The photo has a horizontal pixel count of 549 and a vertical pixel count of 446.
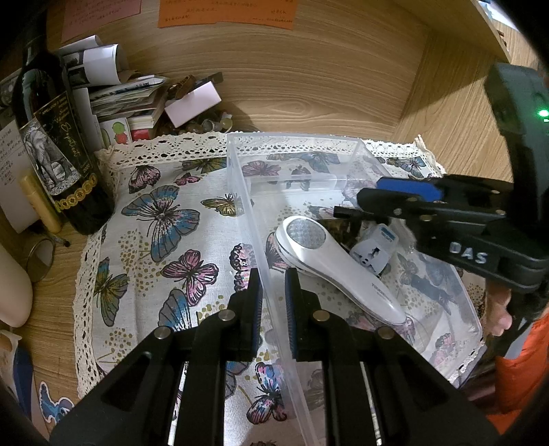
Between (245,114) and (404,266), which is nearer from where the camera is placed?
(404,266)

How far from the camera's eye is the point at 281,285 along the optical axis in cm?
17.9

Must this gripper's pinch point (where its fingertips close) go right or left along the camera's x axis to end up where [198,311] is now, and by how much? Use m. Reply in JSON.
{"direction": "left", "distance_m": 0.061}

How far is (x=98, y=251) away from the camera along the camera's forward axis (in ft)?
0.55

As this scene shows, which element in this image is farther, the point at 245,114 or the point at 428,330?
the point at 245,114

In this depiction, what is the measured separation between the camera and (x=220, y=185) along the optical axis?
0.25 metres

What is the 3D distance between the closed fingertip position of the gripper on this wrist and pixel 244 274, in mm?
60

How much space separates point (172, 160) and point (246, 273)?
6.67 inches

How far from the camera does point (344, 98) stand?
355 mm

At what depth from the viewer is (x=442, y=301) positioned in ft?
0.60

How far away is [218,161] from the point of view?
26.6cm

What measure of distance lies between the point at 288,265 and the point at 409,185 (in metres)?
0.13

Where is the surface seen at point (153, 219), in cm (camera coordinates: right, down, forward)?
(-12.9, -0.3, 19.8)

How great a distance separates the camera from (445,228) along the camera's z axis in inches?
3.55

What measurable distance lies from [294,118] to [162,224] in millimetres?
304

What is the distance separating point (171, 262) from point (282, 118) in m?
0.32

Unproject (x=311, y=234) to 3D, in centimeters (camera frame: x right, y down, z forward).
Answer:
(3.1, 1.0, 17.5)

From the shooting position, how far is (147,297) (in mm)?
150

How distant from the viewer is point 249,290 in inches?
3.86

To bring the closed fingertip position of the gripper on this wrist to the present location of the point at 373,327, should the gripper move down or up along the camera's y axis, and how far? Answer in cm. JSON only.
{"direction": "down", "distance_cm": 6.2}

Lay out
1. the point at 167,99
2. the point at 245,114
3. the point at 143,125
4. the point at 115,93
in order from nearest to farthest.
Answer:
the point at 115,93 < the point at 143,125 < the point at 167,99 < the point at 245,114

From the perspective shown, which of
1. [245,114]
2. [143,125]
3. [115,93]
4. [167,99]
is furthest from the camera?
[245,114]

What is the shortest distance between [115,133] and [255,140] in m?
0.17

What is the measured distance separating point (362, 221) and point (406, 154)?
318mm

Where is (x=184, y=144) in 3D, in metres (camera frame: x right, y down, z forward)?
(-0.112, -0.097, 0.234)

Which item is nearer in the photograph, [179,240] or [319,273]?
[319,273]

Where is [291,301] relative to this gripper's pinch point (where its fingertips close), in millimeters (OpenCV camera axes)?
(8, 1, -41)
